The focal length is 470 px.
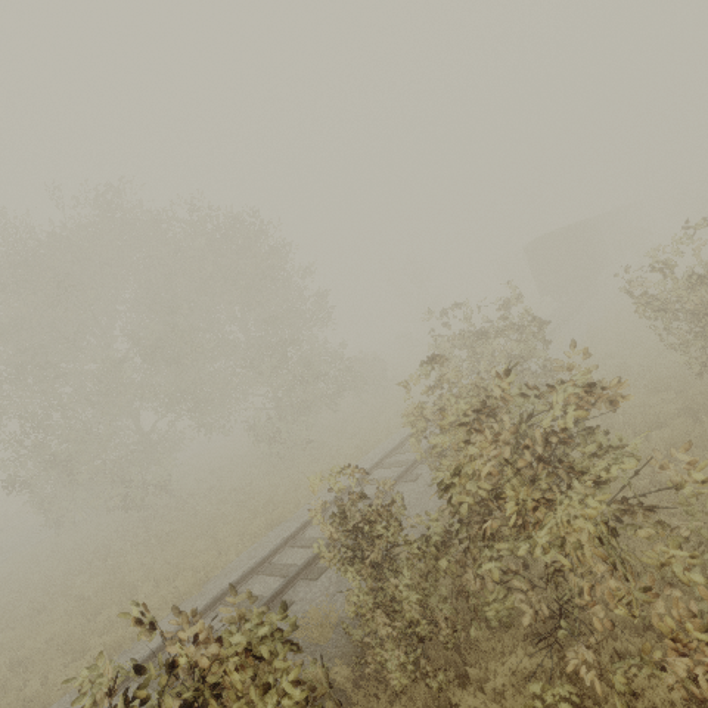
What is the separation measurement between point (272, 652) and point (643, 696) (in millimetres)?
4085

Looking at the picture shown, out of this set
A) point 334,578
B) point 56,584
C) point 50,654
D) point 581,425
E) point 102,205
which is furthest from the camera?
point 102,205

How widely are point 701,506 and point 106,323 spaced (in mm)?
23284

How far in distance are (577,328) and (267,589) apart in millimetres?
21276

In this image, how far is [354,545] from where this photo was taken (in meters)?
6.87

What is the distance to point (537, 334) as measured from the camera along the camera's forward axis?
12.7 metres

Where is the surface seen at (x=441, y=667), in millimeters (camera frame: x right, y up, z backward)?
(1157, -4194, -6100)

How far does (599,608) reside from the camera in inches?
212

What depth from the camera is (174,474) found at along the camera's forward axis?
28.1 m

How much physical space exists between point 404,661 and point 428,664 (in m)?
0.37

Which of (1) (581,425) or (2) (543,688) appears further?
(1) (581,425)

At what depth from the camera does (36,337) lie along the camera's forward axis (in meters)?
20.4

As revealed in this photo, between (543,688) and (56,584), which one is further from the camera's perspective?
(56,584)

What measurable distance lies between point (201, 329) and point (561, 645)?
18653mm

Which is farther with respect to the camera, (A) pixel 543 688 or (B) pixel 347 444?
(B) pixel 347 444

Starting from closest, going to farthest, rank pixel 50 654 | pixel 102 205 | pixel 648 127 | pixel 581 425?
pixel 581 425 → pixel 50 654 → pixel 102 205 → pixel 648 127

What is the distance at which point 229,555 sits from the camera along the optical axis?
12.9m

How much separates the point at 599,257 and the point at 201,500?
30453mm

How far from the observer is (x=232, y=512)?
16795 millimetres

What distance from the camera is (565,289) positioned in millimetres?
31802

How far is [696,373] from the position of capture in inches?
434

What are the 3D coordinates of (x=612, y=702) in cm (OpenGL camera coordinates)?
(283, -385, -510)

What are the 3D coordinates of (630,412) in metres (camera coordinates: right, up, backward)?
(7.16, -1.57, -12.62)
